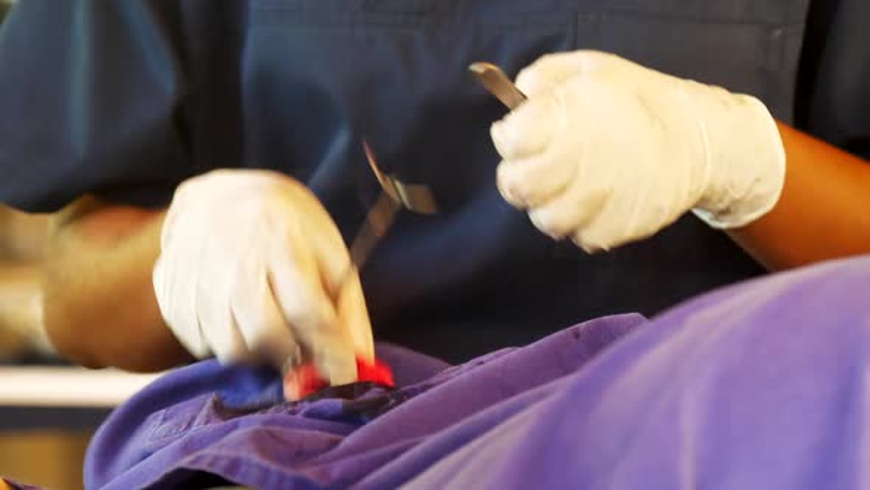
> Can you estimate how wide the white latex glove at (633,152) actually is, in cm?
Best guess: 9.1 cm.
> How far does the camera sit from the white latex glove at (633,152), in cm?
Close to 72.6 cm.
